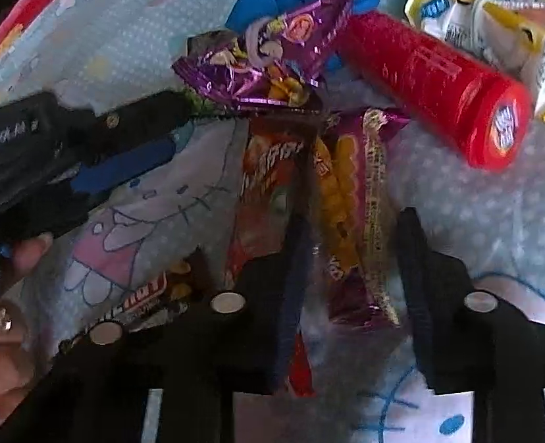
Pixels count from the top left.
| d(the point at x=99, y=297, the purple wrapper at x=276, y=54) | 13.1 cm. |
| depth at the point at x=455, y=307 | 7.9 cm. |
